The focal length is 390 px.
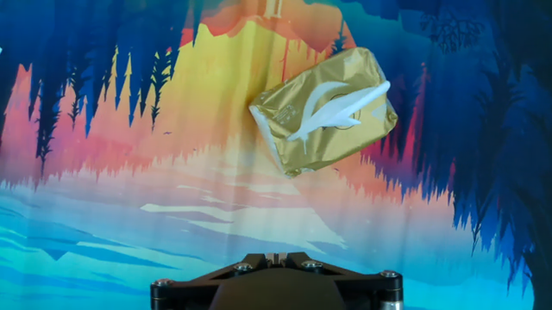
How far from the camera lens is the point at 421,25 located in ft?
1.42

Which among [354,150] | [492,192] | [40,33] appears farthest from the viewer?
[492,192]

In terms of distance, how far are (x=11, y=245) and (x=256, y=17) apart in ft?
1.20

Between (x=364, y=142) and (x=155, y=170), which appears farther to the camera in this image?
(x=155, y=170)

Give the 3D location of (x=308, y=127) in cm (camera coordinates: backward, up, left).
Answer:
(-36.7, 3.1, -2.7)

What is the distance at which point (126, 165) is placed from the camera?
16.79 inches

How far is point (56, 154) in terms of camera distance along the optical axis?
42.3 centimetres

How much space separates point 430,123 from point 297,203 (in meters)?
0.17

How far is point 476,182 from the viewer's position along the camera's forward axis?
1.457 ft

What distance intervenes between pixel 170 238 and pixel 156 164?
0.08 meters

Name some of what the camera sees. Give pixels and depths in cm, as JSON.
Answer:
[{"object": "napkin", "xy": [339, 108], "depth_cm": 35.1}]

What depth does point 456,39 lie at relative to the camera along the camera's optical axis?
436 millimetres

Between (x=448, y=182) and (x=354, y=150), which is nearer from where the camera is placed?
(x=354, y=150)

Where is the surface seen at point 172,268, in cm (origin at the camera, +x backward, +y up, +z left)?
(-43.3, -12.0, 11.9)

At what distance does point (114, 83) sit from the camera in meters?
0.42

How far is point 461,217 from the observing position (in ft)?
1.46

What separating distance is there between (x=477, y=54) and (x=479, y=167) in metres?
0.13

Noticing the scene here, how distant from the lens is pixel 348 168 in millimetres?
438
